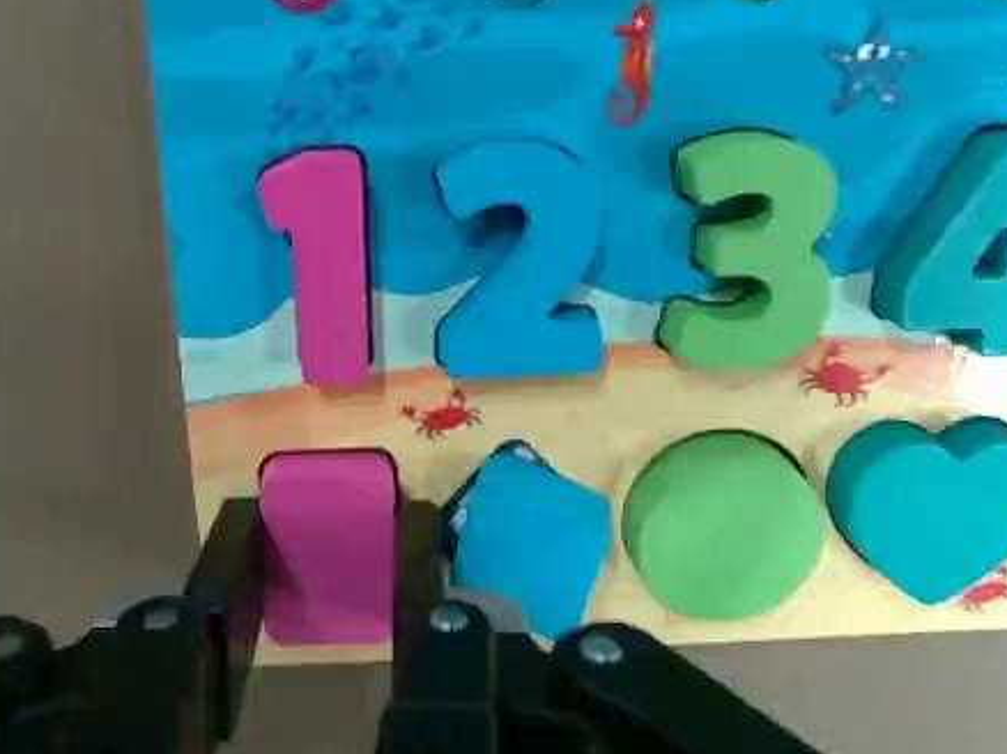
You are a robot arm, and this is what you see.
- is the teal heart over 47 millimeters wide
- No
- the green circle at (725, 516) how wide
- Approx. 32 millimeters
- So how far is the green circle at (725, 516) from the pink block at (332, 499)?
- Approx. 69 millimeters
